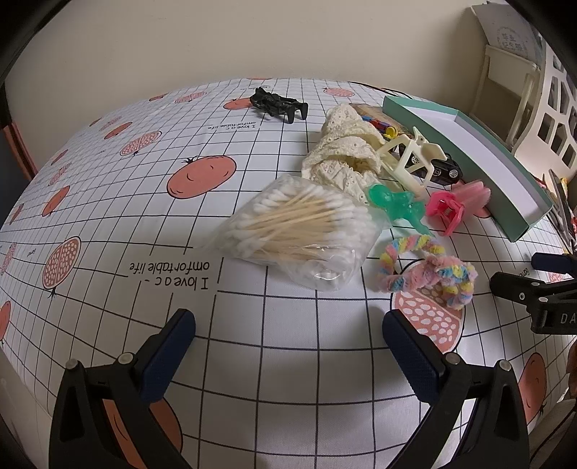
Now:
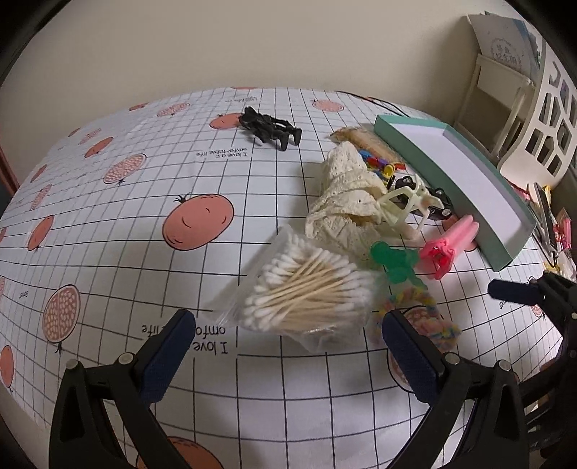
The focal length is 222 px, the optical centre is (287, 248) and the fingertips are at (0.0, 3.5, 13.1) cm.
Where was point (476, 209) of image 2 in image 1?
[487, 176]
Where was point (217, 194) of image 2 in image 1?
[223, 155]
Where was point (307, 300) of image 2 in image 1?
[293, 228]
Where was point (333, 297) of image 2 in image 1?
[323, 226]
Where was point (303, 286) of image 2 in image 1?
[291, 213]
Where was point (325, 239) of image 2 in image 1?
[321, 182]
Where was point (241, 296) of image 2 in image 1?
[226, 224]
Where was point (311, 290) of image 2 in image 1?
[299, 216]
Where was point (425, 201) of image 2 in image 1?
[426, 151]
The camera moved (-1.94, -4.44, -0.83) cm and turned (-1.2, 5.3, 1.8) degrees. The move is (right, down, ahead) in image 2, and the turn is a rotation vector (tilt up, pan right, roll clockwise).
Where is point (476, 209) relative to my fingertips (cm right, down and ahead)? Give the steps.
In image 1: (487, 176)
Lens distortion: too large to triangulate
Estimated depth ≈ 18.2 cm
Right of the camera ≈ 21.6 cm
Down from the camera ≈ -4.5 cm
From the fingertips = (right, down, depth) − fingertips = (21.6, -4.5, 18.2) − (0.0, 3.5, 13.1) = (21.6, -8.0, 5.1) cm
Would the fingertips close on that exact spot? no
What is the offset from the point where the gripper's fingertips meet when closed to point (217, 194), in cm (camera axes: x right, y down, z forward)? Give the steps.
In image 1: (223, 155)
Lens distortion: too large to triangulate
Estimated depth ≈ 20.7 cm
Right of the camera ≈ -6.8 cm
Down from the camera ≈ -5.3 cm
From the fingertips = (right, down, depth) − fingertips = (-6.8, -5.3, 20.7) − (0.0, 3.5, 13.1) = (-6.8, -8.8, 7.6) cm
Would the fingertips close on that exact spot? no
